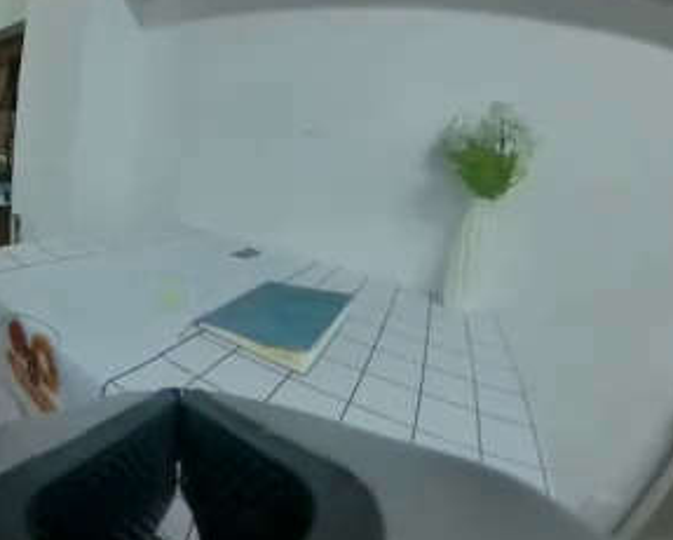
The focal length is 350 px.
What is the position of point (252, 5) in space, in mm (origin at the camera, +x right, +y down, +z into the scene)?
(-153, -629, 700)

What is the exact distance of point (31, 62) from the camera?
2.216 feet

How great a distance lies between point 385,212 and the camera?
76.1cm

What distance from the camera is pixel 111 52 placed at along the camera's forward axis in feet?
2.30

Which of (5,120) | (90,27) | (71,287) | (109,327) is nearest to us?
(109,327)

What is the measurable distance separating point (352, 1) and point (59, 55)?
0.80 metres

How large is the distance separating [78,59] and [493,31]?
971mm

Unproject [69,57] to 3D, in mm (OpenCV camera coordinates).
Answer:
(-671, -574, 644)

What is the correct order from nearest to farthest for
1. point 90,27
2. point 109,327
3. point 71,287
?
point 109,327 → point 71,287 → point 90,27

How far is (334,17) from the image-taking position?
67.6 centimetres

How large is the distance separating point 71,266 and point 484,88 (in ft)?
2.65

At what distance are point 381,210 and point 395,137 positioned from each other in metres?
0.15

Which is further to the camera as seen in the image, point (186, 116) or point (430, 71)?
point (186, 116)

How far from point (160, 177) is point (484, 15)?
2.826ft

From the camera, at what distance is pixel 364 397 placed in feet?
1.25

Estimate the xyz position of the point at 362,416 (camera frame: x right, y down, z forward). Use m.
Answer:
(0.030, 0.139, 0.351)

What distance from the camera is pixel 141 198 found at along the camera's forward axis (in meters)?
0.90

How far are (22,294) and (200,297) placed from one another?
0.822 ft

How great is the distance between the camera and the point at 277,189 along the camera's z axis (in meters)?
0.80

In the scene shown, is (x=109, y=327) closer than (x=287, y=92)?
Yes

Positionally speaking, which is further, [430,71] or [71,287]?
[430,71]

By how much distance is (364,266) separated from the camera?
2.611ft

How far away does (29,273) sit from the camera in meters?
0.37
